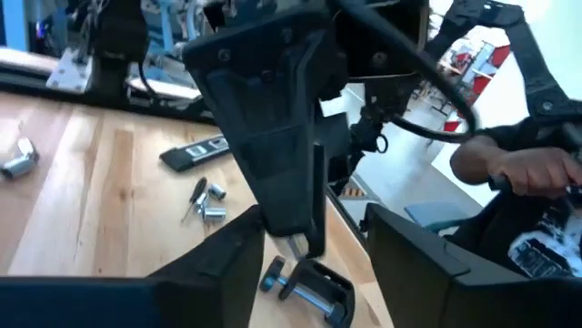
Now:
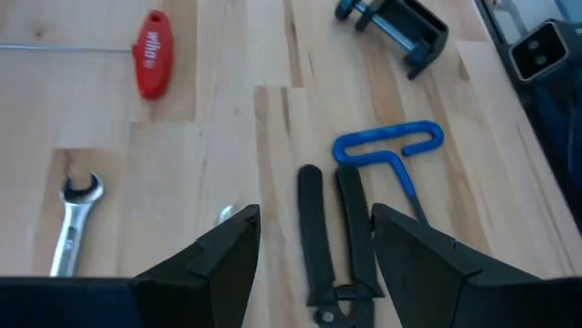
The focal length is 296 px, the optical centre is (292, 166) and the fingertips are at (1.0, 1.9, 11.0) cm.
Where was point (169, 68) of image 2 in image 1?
out of view
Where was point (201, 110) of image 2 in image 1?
out of view
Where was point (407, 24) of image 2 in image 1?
[320, 286]
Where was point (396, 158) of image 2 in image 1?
out of view
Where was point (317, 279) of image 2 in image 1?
out of view
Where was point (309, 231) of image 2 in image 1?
out of view
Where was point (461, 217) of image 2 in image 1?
out of view
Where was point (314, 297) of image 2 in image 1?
out of view
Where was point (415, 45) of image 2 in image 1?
[332, 307]
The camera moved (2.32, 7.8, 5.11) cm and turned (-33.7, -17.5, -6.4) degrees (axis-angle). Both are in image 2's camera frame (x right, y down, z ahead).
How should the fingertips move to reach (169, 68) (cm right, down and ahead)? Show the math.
In image 1: out of view, so can't triangulate
Estimated depth ≈ 22.0 cm
Right of the camera = (x - centre x) × depth / focal length = (169 - 292) × 22.0 / 296 = -9.1 cm
Down from the camera = (y - centre y) × depth / focal length = (68 - 166) × 22.0 / 296 = -7.3 cm
From the fingertips = (right, down, depth) - fingertips = (-9.1, -7.3, 22.0) - (1.0, 1.9, 11.0) = (-10.1, -9.2, 11.0) cm
Is that point where the fingertips would close? no
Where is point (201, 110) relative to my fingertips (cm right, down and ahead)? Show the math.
In image 1: out of view, so can't triangulate
Estimated depth ≈ 21.9 cm
Right of the camera = (x - centre x) × depth / focal length = (201 - 292) × 21.9 / 296 = -6.7 cm
Down from the camera = (y - centre y) × depth / focal length = (110 - 166) × 21.9 / 296 = -4.1 cm
From the fingertips = (right, down, depth) - fingertips = (-6.7, -4.1, 21.9) - (1.0, 1.9, 11.0) = (-7.7, -6.0, 10.9) cm
Is that point where the fingertips would close? no
